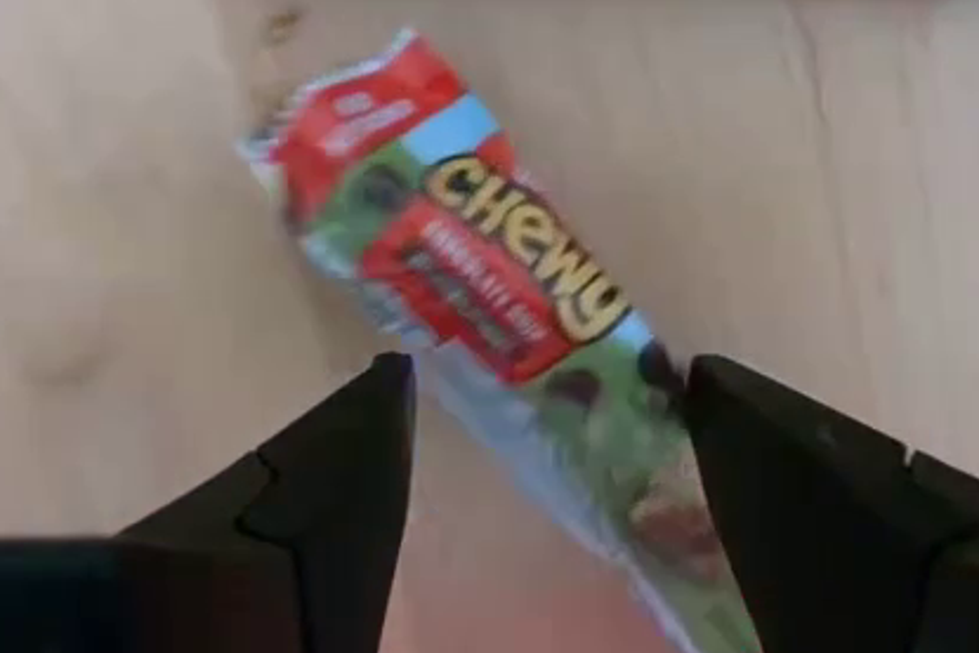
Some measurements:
What horizontal-and-vertical displacement aligns the gripper with the small red-green crinkly-wrapped granola bar @ 489,298? left: 9 mm, up: 11 mm
Can you tell how far the small red-green crinkly-wrapped granola bar @ 489,298 is from the camera? roughly 109 mm
